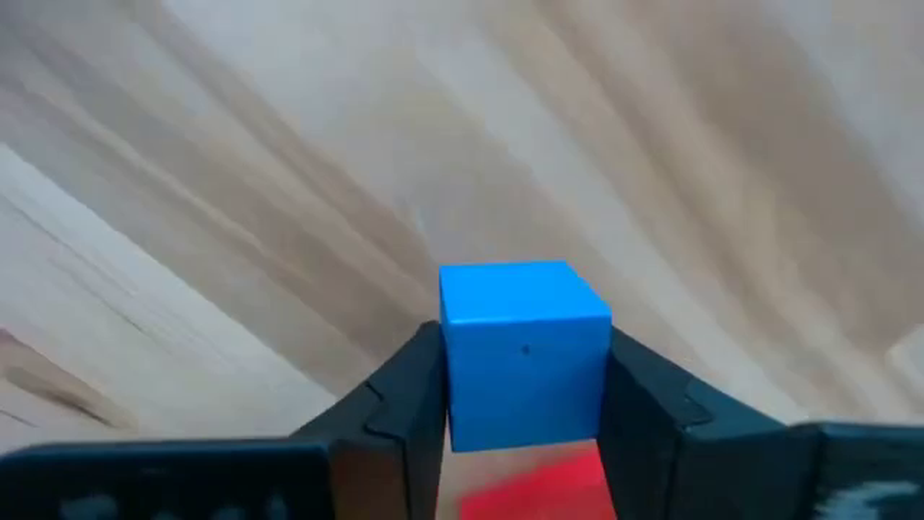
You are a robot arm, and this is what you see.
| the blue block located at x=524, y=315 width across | 0.03 m |
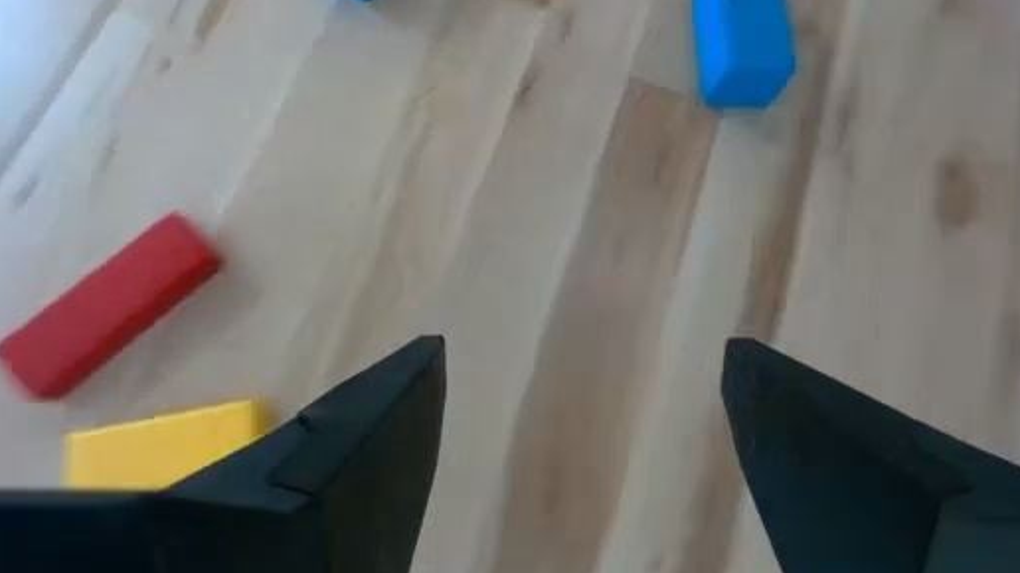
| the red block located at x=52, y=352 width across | 0.03 m |
